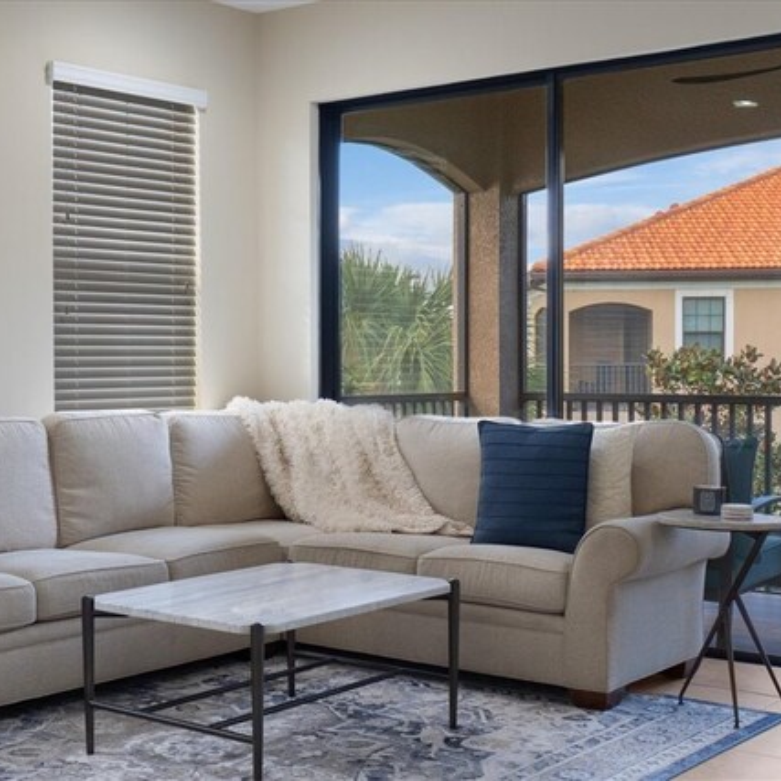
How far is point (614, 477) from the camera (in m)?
5.14
